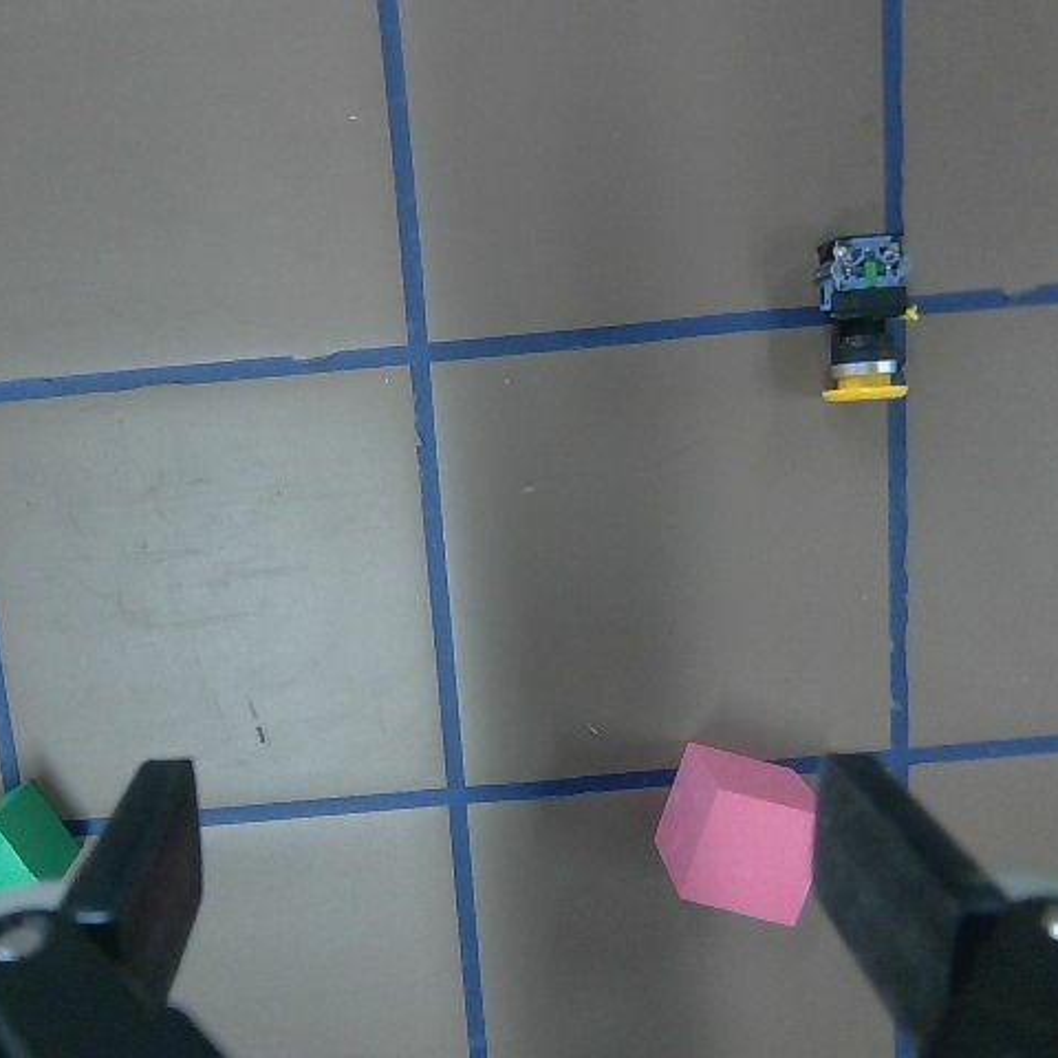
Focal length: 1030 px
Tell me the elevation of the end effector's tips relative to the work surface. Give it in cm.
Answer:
37.3 centimetres
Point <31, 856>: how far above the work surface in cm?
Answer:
4.0 centimetres
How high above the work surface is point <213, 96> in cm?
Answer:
0.0 centimetres
